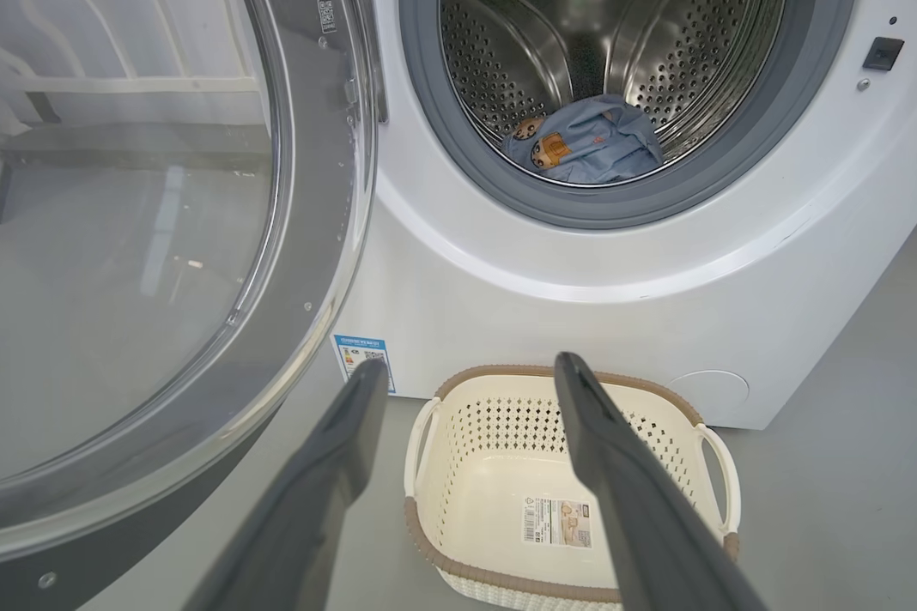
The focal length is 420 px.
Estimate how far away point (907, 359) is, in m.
0.643
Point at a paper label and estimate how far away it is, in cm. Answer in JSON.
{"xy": [555, 517], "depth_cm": 47.4}
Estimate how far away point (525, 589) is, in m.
0.312
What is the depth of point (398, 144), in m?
0.359
